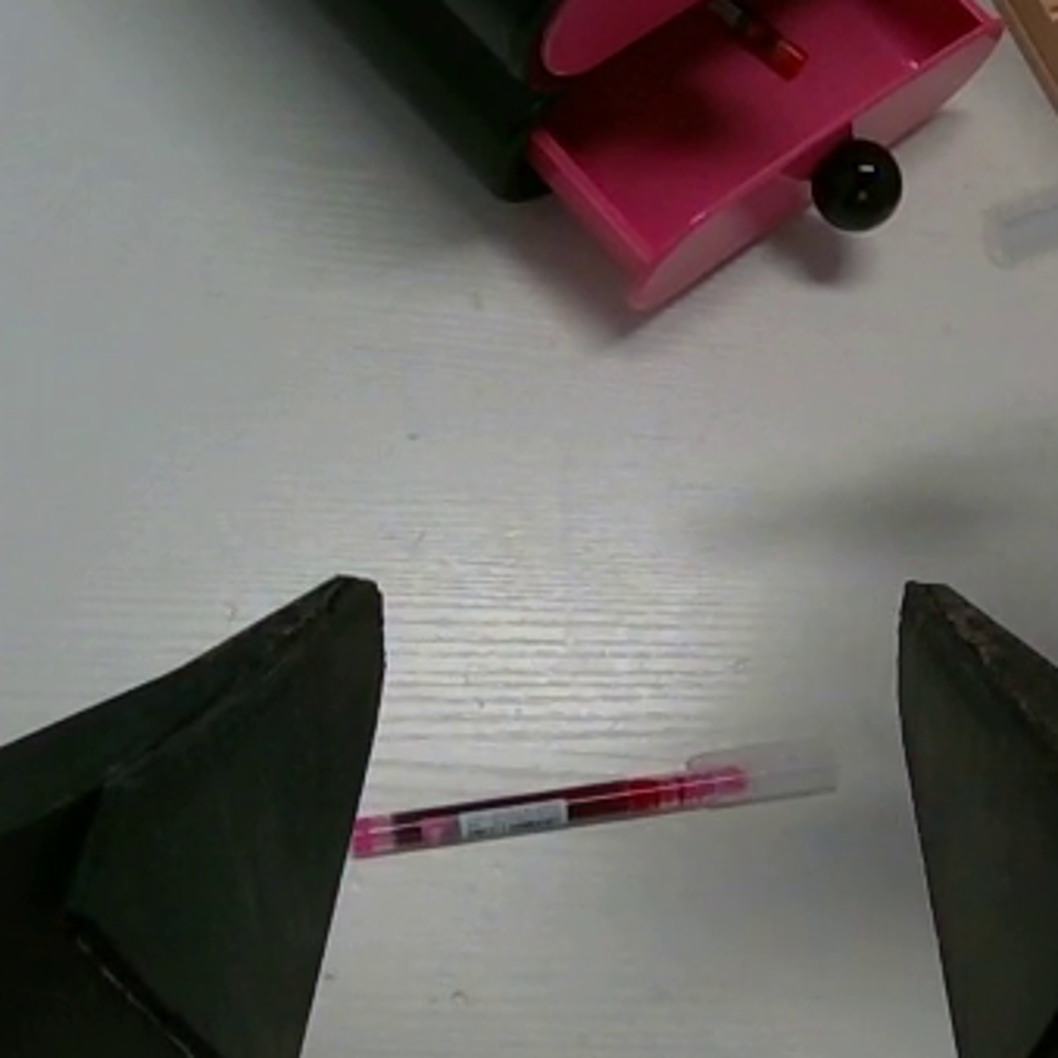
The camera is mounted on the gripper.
If this picture were projected onto a screen, which side would the black knob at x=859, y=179 be on for the audience in front: right or left?
right
Which direction, right or left, would you tug the black knob to get it nearer the middle of the image?
left
